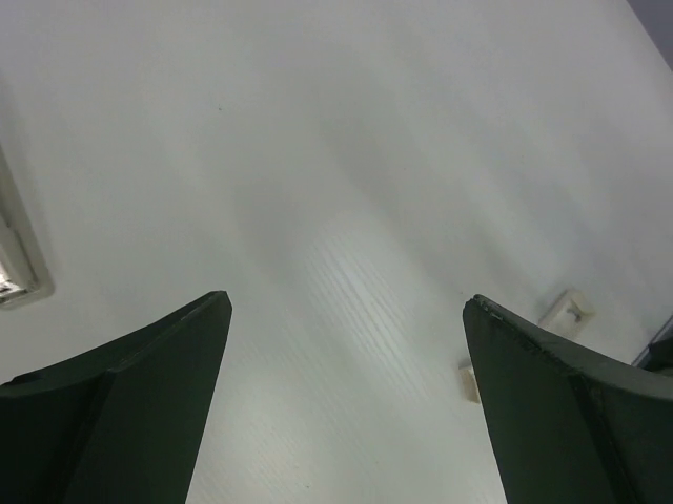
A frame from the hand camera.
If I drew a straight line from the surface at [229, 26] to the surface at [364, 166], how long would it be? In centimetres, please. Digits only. 16.2
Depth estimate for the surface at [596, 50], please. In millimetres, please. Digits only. 473
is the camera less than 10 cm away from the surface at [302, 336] no
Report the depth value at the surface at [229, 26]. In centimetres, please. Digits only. 34.1
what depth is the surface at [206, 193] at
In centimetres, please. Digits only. 31.4
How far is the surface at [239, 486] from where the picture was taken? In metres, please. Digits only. 0.288
